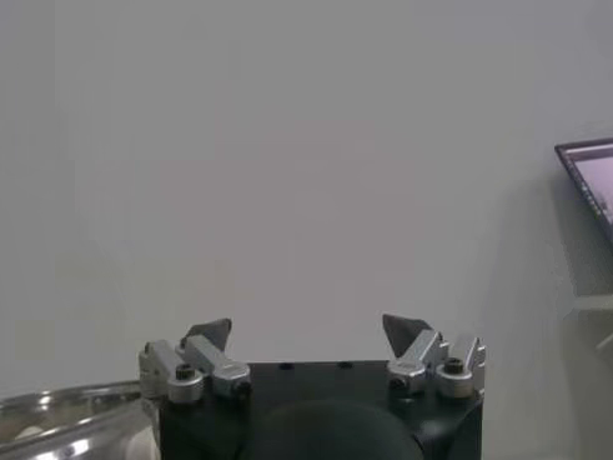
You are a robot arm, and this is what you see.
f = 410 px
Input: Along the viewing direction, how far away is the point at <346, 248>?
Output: about 0.65 metres
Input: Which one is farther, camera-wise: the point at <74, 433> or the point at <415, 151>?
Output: the point at <415, 151>
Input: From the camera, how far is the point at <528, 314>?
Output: about 0.65 metres
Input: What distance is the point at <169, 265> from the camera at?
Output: about 0.62 metres
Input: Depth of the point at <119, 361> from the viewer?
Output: about 0.60 metres
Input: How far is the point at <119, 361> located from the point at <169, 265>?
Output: about 0.16 metres
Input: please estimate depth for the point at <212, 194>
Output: about 0.64 metres
